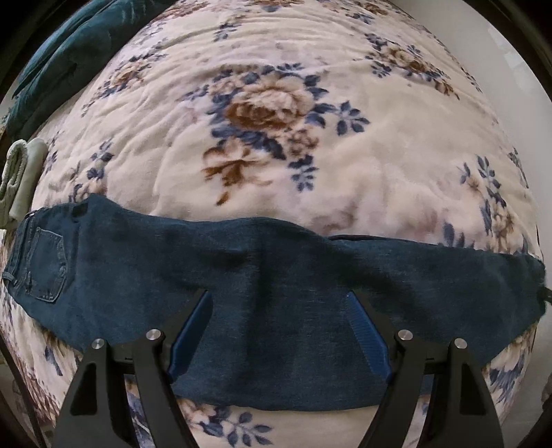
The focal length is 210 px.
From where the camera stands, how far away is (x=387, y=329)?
0.074m

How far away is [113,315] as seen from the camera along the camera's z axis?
0.138m

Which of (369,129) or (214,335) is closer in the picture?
(214,335)

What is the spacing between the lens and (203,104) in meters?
0.212

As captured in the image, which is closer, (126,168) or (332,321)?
(332,321)

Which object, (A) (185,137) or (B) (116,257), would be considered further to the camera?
(A) (185,137)

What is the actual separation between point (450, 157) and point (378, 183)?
0.410ft

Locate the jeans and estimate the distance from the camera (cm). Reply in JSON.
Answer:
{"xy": [276, 310], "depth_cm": 13.7}

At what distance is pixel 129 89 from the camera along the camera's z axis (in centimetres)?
24.8

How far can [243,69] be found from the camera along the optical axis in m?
0.221

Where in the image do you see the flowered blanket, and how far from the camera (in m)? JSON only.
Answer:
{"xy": [276, 137], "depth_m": 0.189}

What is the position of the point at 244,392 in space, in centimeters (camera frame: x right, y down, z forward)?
(-2.4, 11.4, 12.0)

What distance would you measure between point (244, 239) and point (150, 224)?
0.278 feet

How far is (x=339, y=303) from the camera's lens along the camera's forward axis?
0.445ft

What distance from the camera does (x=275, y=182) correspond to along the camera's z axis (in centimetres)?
17.7

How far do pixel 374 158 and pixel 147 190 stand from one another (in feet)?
0.761

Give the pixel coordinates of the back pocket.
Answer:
[48,261]

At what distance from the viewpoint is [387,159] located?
17.7 centimetres

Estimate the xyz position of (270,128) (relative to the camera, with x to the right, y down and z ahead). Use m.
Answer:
(-0.007, -0.105, 0.193)

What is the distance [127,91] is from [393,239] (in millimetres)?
466
